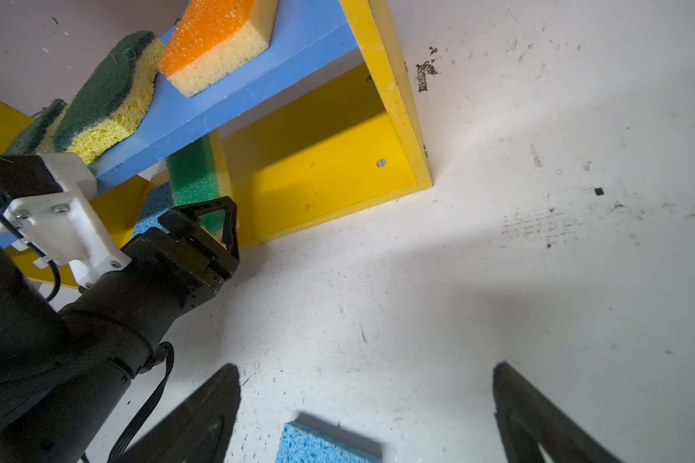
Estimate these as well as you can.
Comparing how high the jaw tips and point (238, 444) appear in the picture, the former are higher.
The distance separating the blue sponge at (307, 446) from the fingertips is 0.134 meters.
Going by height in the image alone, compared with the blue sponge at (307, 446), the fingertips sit higher.
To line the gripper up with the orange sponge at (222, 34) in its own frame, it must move 0.111 meters up.
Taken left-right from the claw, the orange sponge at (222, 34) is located 0.078 meters to the left.
